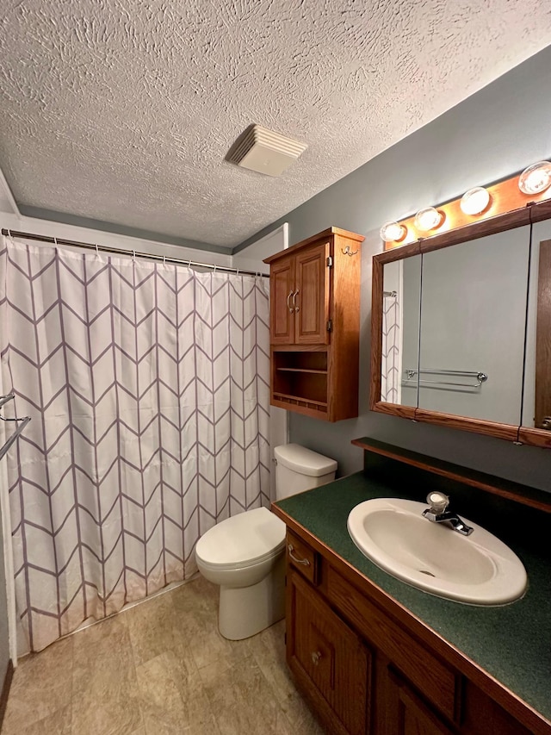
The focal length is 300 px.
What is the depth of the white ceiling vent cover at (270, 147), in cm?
133.4
